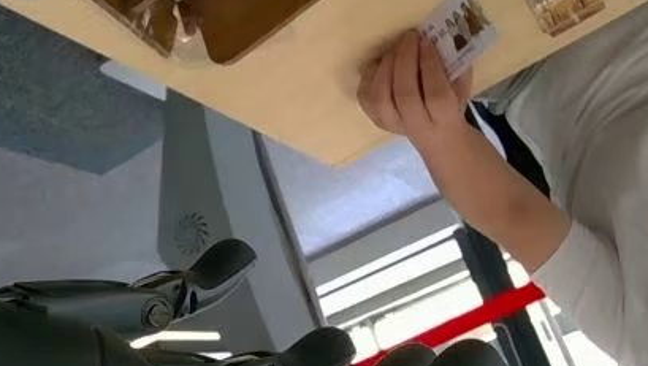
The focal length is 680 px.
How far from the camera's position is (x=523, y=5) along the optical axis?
59.9 cm

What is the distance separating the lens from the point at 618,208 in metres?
0.885

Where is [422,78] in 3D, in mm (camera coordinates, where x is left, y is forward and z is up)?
(-83, 577, 88)

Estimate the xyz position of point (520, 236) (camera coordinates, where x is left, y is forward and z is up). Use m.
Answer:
(-0.233, 0.809, -0.064)

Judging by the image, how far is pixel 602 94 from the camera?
0.933 metres

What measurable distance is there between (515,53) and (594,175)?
13.10 inches

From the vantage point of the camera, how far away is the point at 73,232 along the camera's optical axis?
8.295ft

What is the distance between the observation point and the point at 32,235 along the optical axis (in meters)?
2.437

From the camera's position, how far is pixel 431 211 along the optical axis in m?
3.746

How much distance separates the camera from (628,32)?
92.0 centimetres

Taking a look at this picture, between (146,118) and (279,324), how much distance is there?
34.29 inches

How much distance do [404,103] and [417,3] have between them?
0.275ft

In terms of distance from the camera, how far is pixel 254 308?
1.373 meters

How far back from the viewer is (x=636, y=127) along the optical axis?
89.2 cm

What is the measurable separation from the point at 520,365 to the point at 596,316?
9.170 feet

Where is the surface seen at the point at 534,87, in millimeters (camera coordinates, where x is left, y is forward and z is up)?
(-319, 1036, 143)
